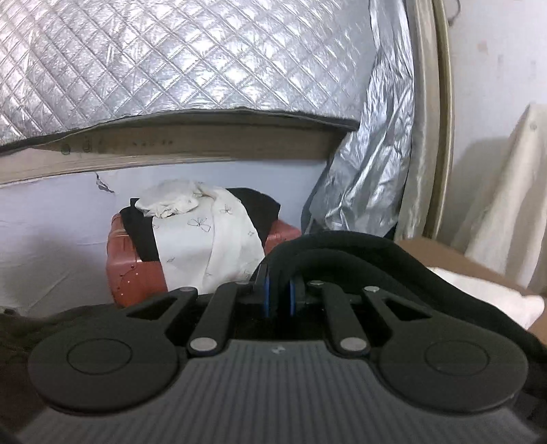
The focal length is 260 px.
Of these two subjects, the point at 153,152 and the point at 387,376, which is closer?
the point at 387,376

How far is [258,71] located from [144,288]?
538 millimetres

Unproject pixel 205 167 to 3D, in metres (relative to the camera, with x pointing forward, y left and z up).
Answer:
(0.689, 0.205, 0.163)

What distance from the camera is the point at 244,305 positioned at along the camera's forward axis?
9.8cm

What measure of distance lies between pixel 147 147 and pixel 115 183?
13.4cm

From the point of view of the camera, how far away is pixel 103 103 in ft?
1.458

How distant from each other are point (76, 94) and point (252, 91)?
0.449 meters

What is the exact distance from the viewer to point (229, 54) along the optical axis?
501 millimetres

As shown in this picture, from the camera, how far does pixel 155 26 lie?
1.367 ft

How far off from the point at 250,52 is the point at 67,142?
1.735 feet

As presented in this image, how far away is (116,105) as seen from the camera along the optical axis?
0.456 m

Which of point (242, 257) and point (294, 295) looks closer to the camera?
point (294, 295)

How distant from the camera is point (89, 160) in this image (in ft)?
1.739

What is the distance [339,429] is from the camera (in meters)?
0.037

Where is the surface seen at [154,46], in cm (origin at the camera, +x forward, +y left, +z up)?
(43.6, 28.7, 41.5)

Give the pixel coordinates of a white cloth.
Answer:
(479,290)

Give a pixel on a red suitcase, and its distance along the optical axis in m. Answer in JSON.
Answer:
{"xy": [137, 273], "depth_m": 0.410}

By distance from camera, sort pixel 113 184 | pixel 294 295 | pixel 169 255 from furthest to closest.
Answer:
1. pixel 113 184
2. pixel 169 255
3. pixel 294 295

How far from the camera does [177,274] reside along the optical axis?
17.26 inches

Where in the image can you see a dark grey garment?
(21, 328)
